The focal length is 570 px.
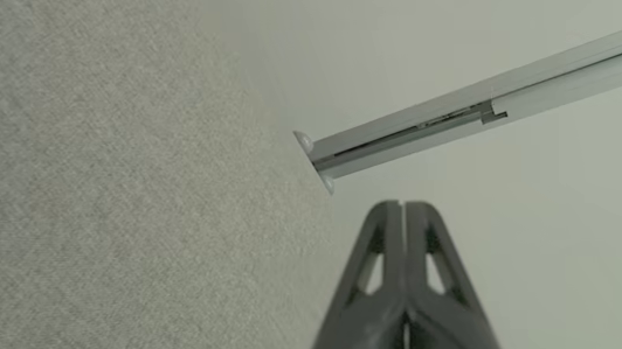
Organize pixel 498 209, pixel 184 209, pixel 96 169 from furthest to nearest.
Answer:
pixel 498 209, pixel 184 209, pixel 96 169

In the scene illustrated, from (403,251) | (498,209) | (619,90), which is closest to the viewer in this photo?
(403,251)

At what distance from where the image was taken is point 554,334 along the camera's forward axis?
0.888 meters

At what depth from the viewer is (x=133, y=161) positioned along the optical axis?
9.80 inches

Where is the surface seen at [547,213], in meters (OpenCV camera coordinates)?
(0.339, 0.056, 0.777)

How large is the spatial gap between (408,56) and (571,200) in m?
0.313

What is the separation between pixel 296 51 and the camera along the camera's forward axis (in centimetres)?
72.2

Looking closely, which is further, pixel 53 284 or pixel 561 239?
pixel 561 239

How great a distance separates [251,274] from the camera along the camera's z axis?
11.55 inches

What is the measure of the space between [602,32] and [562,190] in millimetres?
229

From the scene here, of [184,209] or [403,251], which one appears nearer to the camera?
[403,251]

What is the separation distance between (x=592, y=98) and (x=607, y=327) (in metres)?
0.412

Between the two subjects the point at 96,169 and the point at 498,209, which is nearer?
the point at 96,169

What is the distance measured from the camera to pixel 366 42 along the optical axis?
0.700m

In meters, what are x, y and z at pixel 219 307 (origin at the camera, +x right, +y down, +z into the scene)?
(-0.039, 0.059, 0.262)

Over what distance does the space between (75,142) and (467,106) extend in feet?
1.899

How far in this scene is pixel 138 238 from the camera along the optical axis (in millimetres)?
235

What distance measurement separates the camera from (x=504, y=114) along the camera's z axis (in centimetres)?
71.8

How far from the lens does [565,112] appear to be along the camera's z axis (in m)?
0.700

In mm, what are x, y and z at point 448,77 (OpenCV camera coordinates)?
(173, -122, 703)

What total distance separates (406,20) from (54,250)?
55.6 centimetres

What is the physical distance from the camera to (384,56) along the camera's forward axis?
705 millimetres

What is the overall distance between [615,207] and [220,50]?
0.629m
